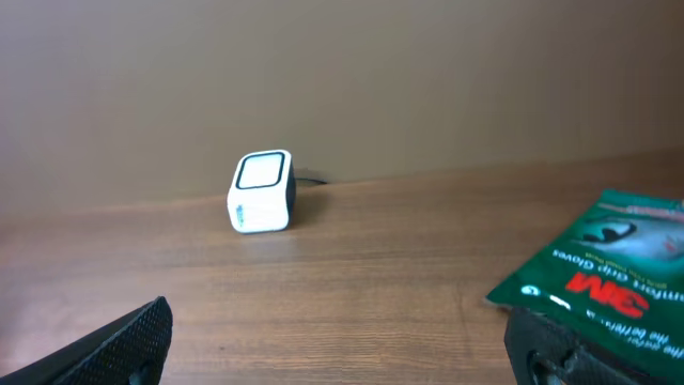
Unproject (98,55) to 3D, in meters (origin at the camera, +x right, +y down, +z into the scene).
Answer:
(-0.401, -0.227, 0.573)

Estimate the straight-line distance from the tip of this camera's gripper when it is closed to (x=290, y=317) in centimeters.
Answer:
28.0

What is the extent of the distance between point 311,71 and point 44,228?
0.58m

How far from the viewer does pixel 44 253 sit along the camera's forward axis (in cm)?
55.6

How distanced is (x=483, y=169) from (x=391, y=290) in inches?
13.22

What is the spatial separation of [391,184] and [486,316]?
31.1cm

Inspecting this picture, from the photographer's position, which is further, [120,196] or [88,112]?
[120,196]

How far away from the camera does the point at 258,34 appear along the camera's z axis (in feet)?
1.77

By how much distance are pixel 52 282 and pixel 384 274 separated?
0.46m

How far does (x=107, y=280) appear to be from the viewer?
0.46m

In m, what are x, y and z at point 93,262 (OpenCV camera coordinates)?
(-0.366, 0.106, 0.512)

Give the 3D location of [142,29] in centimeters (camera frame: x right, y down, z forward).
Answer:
(-31.3, -25.9, 54.9)

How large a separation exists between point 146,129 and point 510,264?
621mm

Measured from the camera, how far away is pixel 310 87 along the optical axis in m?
0.57

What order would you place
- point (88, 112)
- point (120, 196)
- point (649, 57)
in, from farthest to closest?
point (120, 196), point (88, 112), point (649, 57)

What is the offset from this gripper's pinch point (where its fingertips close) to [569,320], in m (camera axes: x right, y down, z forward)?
(0.196, 0.075, 0.198)

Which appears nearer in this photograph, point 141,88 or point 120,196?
point 141,88

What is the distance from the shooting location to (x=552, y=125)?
22.28 inches

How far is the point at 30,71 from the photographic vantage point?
0.59 m

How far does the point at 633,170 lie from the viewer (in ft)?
1.72

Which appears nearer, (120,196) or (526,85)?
(526,85)

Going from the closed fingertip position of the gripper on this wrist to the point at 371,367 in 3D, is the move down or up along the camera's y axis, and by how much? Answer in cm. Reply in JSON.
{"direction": "down", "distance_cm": 11.2}

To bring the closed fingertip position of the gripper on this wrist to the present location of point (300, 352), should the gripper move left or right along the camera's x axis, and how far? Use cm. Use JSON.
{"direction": "left", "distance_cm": 3.4}

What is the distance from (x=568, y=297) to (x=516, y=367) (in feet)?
0.92

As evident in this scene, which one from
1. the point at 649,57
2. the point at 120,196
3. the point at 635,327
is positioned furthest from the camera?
the point at 120,196

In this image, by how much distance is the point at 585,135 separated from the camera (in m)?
0.57

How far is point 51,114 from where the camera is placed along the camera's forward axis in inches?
24.69
